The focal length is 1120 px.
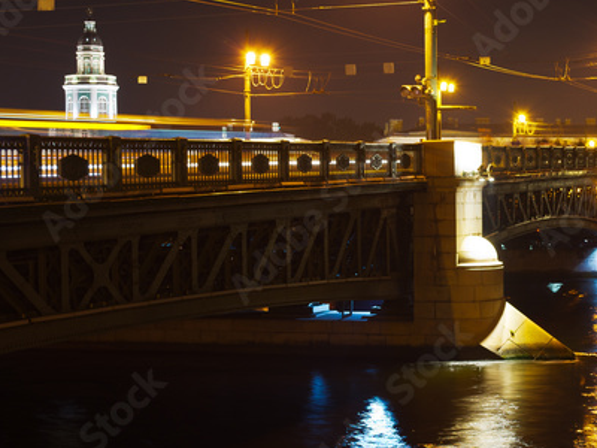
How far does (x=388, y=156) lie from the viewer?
27.5m

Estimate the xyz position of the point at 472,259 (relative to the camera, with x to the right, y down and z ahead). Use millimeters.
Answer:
(4366, 894, 27993)

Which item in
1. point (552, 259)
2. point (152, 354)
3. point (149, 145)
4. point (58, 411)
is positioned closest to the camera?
point (149, 145)

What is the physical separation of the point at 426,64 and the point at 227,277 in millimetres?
7240

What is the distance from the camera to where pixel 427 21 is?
1045 inches

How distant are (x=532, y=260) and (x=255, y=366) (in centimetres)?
3372

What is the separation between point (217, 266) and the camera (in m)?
21.2

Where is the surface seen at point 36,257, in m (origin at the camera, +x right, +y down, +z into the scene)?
(-3.98, 0.50, 18.01)

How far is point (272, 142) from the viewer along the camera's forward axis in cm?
2346

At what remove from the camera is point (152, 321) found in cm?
1961

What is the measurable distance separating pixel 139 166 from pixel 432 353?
37.6 feet

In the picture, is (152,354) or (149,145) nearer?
(149,145)

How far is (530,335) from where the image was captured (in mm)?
29717

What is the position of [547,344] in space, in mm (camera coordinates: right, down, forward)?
(6684, 3263, 29819)

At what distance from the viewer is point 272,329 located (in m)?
29.6

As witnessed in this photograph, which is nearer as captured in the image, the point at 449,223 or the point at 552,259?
the point at 449,223

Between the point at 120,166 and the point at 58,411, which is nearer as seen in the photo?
the point at 120,166

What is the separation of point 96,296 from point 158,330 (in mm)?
10361

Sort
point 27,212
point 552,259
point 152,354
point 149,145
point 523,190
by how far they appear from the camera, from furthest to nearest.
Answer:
point 552,259
point 523,190
point 152,354
point 149,145
point 27,212

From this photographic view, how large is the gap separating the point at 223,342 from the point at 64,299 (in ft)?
41.3

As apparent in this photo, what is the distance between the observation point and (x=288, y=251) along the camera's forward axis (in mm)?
23855

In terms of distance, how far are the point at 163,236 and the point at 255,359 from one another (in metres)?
8.02

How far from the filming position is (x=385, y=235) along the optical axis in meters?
28.1
